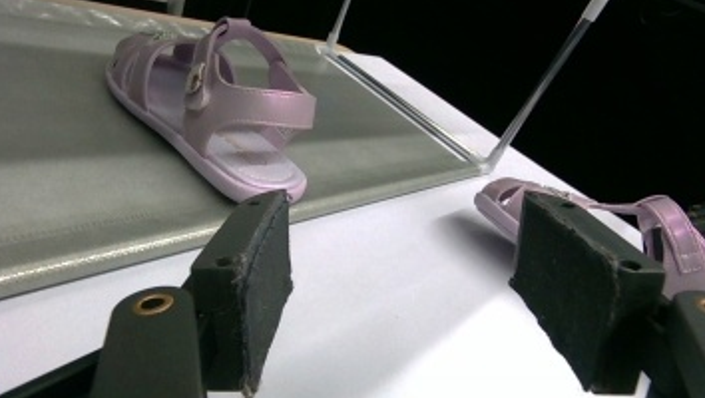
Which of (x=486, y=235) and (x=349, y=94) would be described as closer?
(x=486, y=235)

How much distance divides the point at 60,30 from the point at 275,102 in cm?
21.5

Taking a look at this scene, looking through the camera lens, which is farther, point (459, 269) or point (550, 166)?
point (550, 166)

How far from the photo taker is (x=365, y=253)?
0.253 meters

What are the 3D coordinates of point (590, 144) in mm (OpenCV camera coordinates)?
(643, -148, 1141)

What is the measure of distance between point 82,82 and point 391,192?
0.211 m

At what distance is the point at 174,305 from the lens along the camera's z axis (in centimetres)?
6.4

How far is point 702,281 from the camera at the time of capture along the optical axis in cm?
23.7

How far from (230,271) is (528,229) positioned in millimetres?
67

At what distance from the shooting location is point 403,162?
0.365 meters

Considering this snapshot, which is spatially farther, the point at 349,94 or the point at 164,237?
the point at 349,94

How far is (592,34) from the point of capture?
1096 mm

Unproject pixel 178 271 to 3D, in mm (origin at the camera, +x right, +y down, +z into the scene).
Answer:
(-76, 32, 191)

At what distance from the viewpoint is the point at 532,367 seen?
0.761 ft

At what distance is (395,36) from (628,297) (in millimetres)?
1437

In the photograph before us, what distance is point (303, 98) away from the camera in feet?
0.711

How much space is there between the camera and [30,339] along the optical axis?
146 mm

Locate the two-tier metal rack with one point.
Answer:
(560, 64)
